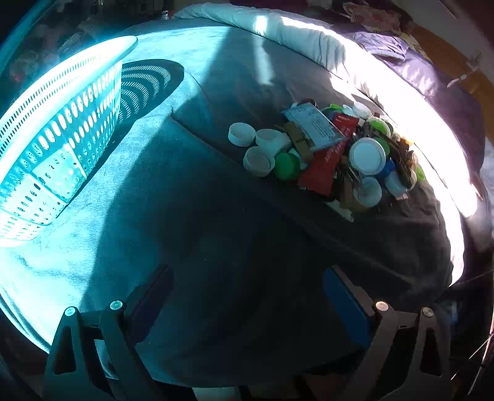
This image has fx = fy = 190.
the white cap @ column 240, row 134 how wide
Report lengths in cm. Answer: ~2.9 cm
Please tell me the depth of the white cap @ column 240, row 134 as seen from the camera. Report lengths in cm. Answer: ~19.7 cm
